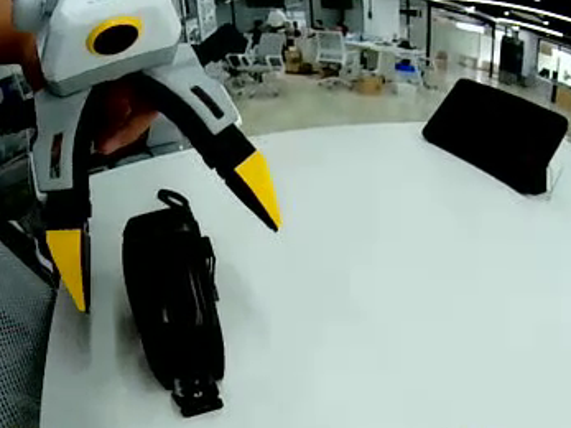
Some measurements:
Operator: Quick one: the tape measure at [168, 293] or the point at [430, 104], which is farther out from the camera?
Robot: That would be the point at [430, 104].
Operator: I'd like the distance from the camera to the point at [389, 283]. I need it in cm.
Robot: The depth is 25.8 cm.
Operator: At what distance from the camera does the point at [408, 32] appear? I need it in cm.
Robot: That's 469.3 cm.
